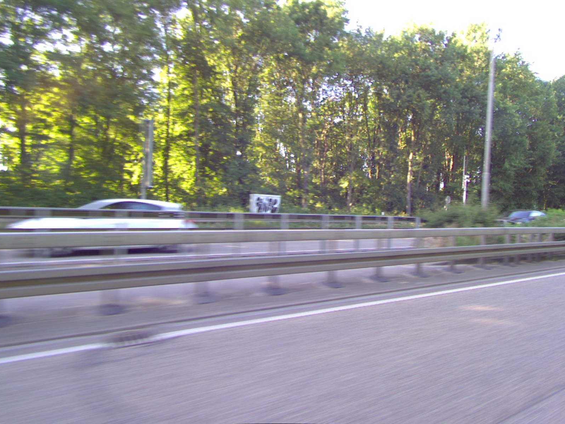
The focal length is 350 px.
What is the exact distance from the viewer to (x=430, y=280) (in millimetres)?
7644

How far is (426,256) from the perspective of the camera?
7863 mm

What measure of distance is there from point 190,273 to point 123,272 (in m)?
0.89

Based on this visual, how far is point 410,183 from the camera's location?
39.8 m

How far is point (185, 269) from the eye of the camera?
514 centimetres

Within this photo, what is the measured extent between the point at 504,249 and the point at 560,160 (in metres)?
50.0

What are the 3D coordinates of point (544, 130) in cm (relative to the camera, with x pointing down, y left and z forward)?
(-943, -3151, 4216)

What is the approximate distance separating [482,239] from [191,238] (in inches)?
324

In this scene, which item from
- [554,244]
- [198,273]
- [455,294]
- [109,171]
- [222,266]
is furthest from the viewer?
[109,171]

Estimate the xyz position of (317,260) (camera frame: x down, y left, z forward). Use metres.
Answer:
(0.85, -0.65, 6.35)

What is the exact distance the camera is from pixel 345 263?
6.68 m

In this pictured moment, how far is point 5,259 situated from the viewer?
24.4 ft

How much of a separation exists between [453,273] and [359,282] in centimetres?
286

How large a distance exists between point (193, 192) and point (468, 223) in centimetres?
2187

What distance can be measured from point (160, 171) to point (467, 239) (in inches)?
918

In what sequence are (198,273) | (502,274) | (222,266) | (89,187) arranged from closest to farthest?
(198,273)
(222,266)
(502,274)
(89,187)

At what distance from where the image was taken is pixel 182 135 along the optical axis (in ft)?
89.8

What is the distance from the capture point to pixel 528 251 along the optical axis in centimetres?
1151

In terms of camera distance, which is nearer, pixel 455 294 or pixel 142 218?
pixel 455 294

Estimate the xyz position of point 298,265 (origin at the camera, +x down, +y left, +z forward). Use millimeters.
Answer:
(892, -281, 6071)

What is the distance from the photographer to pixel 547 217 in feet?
51.2

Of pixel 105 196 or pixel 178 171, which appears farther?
pixel 178 171
